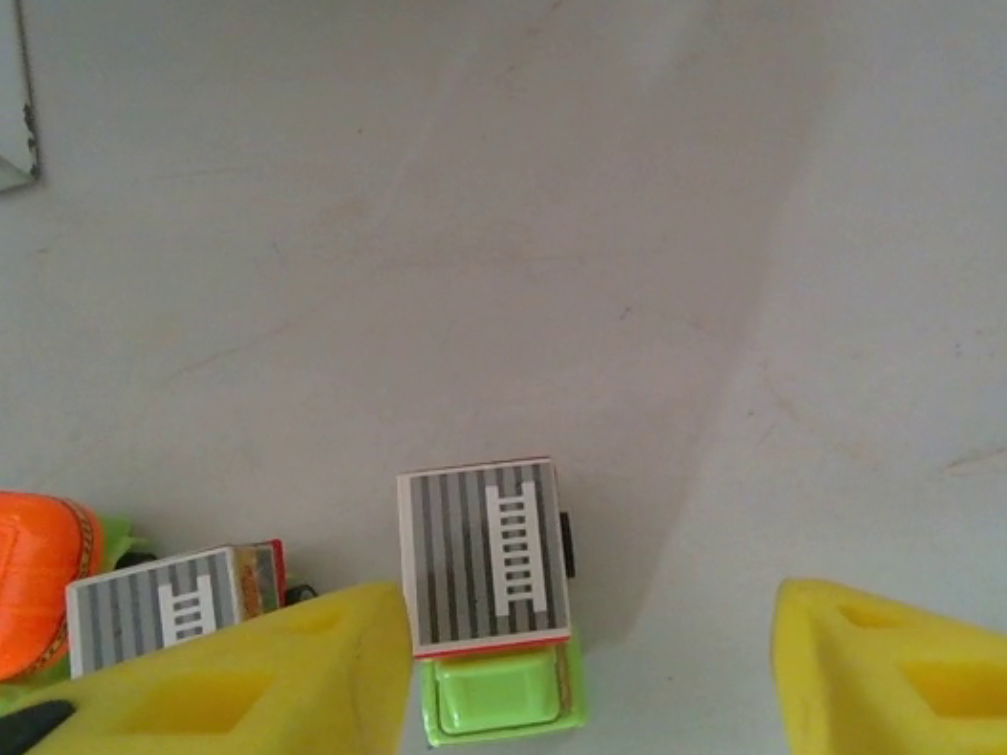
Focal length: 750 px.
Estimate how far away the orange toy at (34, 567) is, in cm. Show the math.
True span ~ 2.7 cm
Edge pixels: (34, 496), (34, 669)
Span in pixels = 669 - 496 = 173 px
Distance from the camera = focal length * true span / span in pixels = 750 * 2.7 / 173 = 11.7 cm
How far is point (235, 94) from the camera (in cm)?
18.3
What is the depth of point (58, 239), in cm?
17.1
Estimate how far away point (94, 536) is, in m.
0.130
